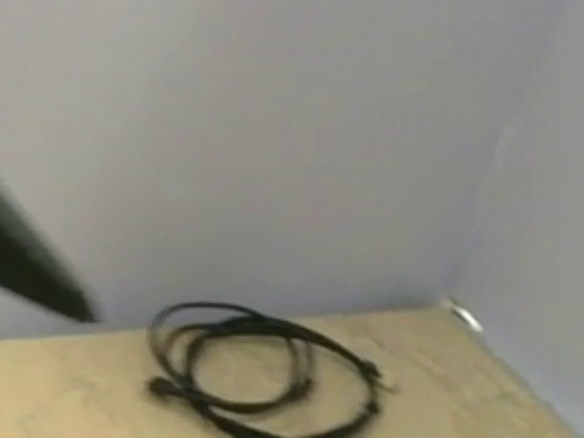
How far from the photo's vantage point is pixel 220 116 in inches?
32.72

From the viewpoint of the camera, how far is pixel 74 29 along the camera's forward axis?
0.738m

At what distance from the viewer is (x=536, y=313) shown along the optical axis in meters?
0.959

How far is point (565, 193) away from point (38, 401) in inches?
20.40

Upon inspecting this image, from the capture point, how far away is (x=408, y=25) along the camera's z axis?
2.886 feet

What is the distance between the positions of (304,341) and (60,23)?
36.1cm

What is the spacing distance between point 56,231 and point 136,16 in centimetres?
19.1

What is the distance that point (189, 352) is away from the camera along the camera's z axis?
0.833m

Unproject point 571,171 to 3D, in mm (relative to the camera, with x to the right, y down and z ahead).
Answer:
(255, -41, 922)

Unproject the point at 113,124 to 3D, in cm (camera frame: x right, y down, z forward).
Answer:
(-14.8, -7.6, 79.0)

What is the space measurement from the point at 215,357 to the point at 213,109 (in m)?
0.216

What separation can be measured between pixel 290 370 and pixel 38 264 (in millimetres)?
630

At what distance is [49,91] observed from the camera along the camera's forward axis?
75.0cm

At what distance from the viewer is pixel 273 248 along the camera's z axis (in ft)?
3.038

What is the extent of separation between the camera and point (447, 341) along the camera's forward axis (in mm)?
974

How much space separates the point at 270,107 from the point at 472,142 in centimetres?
23.5

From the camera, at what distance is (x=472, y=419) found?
859 mm

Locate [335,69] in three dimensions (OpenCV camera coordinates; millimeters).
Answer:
(35, -129, 866)
